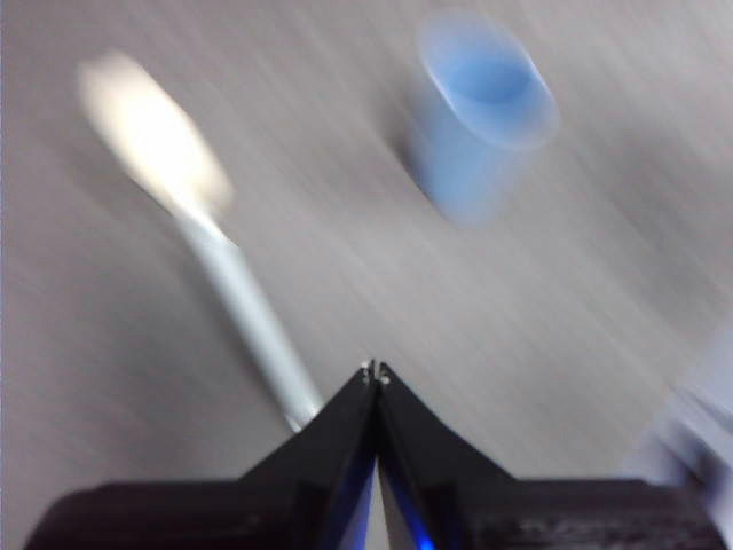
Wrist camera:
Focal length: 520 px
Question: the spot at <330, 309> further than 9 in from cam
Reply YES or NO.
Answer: YES

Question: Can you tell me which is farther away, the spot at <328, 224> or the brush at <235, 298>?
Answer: the spot at <328, 224>

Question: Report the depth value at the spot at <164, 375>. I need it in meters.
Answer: approximately 0.352 m

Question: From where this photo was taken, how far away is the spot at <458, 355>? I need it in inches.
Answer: approximately 15.2 in

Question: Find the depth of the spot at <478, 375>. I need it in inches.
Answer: approximately 15.0 in

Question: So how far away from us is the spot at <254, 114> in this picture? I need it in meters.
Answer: approximately 0.490 m

